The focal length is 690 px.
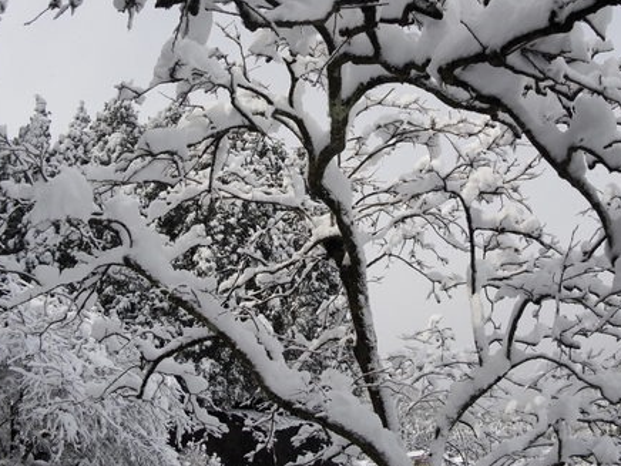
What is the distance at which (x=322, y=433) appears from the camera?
7.13 meters

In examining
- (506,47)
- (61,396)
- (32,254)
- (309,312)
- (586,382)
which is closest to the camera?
(506,47)

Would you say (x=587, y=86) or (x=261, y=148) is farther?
(x=261, y=148)

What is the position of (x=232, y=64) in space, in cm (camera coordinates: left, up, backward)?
(64, 140, -575)

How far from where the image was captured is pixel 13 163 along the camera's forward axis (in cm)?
501

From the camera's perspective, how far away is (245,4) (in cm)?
389

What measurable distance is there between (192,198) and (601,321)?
364 centimetres

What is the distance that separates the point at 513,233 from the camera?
5.91 metres

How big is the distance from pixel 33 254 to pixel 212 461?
7.03m

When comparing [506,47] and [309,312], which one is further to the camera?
[309,312]

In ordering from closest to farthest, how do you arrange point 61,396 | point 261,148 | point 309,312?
point 61,396 → point 261,148 → point 309,312

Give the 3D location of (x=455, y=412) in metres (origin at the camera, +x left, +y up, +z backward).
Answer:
(-1.12, -1.39, -5.40)

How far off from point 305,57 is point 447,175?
1814mm

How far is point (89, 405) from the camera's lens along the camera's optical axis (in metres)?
9.97

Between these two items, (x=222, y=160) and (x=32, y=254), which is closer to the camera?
(x=222, y=160)

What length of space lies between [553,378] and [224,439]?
54.4 feet

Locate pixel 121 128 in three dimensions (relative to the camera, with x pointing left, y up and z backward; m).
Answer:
(6.54, 3.64, -24.51)

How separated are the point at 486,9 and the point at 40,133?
66.2 feet

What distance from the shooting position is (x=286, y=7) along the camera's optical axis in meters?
3.63

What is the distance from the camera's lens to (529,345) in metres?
5.25

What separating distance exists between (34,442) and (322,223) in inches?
257

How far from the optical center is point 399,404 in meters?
8.99

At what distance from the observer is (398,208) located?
293 inches
